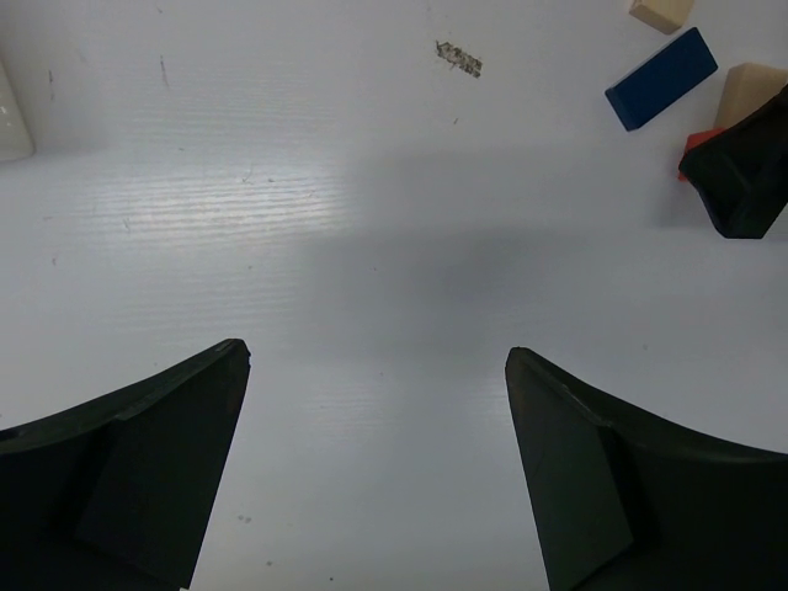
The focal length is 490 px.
Relative to the brown block @ x=754, y=85, is steering to the left a move toward or away from it?

away from

If you push the blue block @ x=685, y=62 sideways from its right side, as seen from the camera, does it move toward the gripper or away from the gripper?

toward the gripper

Would the brown block @ x=754, y=85 be cut away before the middle if you cropped the photo bit by bit from its right side?

yes

